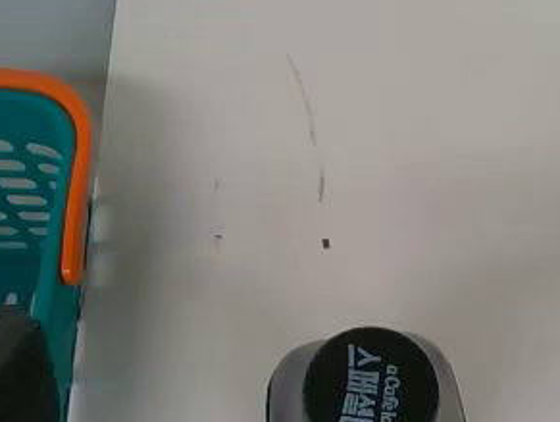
Question: How far away does the point at (333, 295) sit from the point where this was shot? Tell me briefly.
Answer: Looks like 0.394m.

Question: distance camera the point at (49, 95)
Answer in a sentence.
Answer: It's 0.402m away.

Question: So how far away from us is the point at (164, 97) in this picture? Tell me briefly.
Answer: Approximately 0.460m.

Question: At what distance from the camera does the point at (276, 193) appear? Tell me briefly.
Answer: Close to 0.424m.

Question: how far away is the point at (168, 108) from the camera in this shot
Answer in a sentence.
Answer: The point at (168, 108) sits about 0.456m away.

Question: distance camera the point at (283, 2)
Tell me briefly.
Answer: Around 0.485m.

Question: distance from the point at (49, 95) to the point at (168, 108)? Tell me briefly.
Answer: About 0.075m apart.

